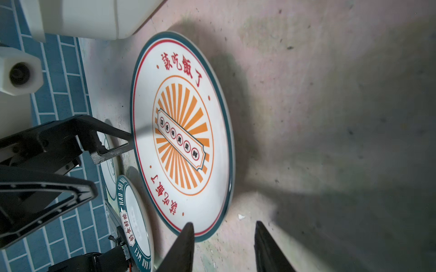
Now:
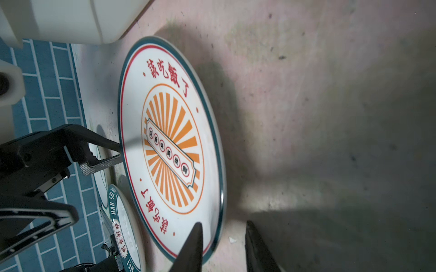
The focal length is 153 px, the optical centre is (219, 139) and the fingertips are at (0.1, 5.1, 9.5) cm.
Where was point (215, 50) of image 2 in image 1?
[228, 43]
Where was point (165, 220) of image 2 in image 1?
[174, 203]
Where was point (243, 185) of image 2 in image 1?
[252, 165]
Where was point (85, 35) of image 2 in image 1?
[102, 31]
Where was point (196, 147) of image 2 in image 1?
[206, 132]
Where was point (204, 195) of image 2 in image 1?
[213, 176]
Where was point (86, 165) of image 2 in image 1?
[96, 154]
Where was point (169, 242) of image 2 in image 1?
[178, 221]
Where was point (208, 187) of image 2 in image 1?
[217, 169]
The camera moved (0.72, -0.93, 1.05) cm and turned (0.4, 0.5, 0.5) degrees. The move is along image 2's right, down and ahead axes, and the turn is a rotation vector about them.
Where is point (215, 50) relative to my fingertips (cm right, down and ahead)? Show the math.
Same point in image 1: (228, 43)
Lens distortion: small
Without the rotation = (228, 43) rotated by (-0.4, -0.5, -0.5) degrees = (226, 44)
Shift in x = 226 - 215 = 11 px
Pixels from centre = 226 - 219 = 7 px
Depth = (focal length * move right - pixels from centre * move ahead) / shift = (153 * 0.72 - 7 * 1.05) / 11 = (110.16 - 7.35) / 11 = 102.81 / 11 = 9.3 cm
Right of the camera: about -0.2 cm
Down from the camera: about -5.1 cm
Offset = (right, down, depth) - fingertips = (-0.2, -5.1, 9.3) - (0.1, 5.1, 9.5) = (-0.3, -10.2, -0.2) cm
Between the fingers? no
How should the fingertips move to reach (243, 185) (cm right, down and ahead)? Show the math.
Same point in image 1: (252, 165)
Lens distortion: small
Without the rotation = (252, 165) rotated by (-0.4, -0.5, -0.5) degrees = (251, 166)
Shift in y = 166 - 185 = -19 px
Pixels from centre = 166 - 139 = 27 px
Depth = (focal length * move down - pixels from centre * move ahead) / shift = (153 * (-0.93) - 27 * 1.05) / (-19) = (-142.29 - 28.35) / (-19) = -170.64 / (-19) = 9.0 cm
Right of the camera: about 1.4 cm
Down from the camera: about 2.5 cm
Offset = (right, down, depth) - fingertips = (1.4, 2.5, 9.0) - (0.1, 5.1, 9.5) = (1.3, -2.6, -0.5) cm
Between the fingers? no
